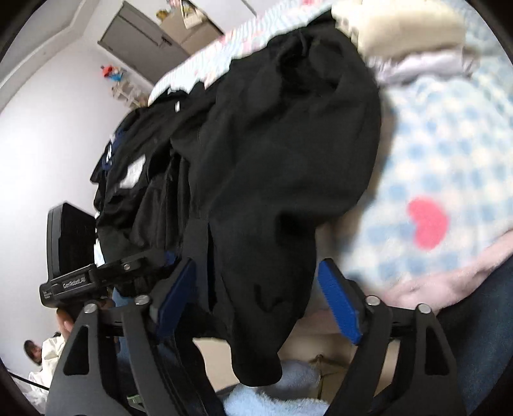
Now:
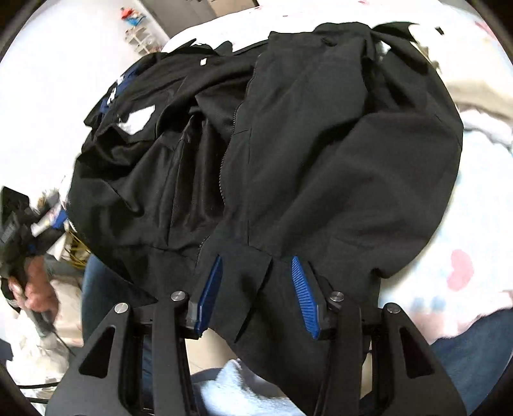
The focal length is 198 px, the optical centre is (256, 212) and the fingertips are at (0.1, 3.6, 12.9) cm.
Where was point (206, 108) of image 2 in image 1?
[180, 148]
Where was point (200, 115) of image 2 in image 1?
[177, 155]
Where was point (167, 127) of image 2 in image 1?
[155, 173]
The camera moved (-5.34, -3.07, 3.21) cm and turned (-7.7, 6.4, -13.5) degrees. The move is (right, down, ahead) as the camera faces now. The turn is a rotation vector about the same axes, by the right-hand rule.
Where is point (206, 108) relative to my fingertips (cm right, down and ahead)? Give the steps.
Same point in image 1: (180, 148)
Lens distortion: too large to triangulate
Depth ≈ 22.3 cm
Right of the camera ≈ -6.4 cm
Down from the camera ≈ -13.3 cm
From the fingertips = (right, down, depth) - fingertips = (-6.4, -13.3, 22.3) - (0.1, 3.6, 12.9) = (-6.5, -16.9, 9.4) cm
Would the fingertips close on that exact spot? no
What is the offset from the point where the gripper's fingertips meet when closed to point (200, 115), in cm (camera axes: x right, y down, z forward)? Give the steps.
Same point in image 1: (177, 155)
Lens distortion: large, but it has little effect on this depth
Corrected for the turn = (177, 155) rotated by (7.7, -6.4, 13.5) degrees = (166, 99)
Shift in x = 166 - 200 = -34 px
Pixels from centre = 166 - 256 = -90 px
Depth = (focal length * move right - pixels from centre * move ahead) / shift = (198 * (-5.34) - (-90) * 3.21) / (-34) = (-1057.32 - (-288.9)) / (-34) = -768.42 / (-34) = 22.6 cm
Right of the camera ≈ -7.3 cm
Down from the camera ≈ -12.4 cm
From the fingertips = (right, down, depth) - fingertips = (-7.3, -12.4, 22.6) - (0.1, 3.6, 12.9) = (-7.4, -16.0, 9.7) cm
Would the fingertips close on that exact spot? no
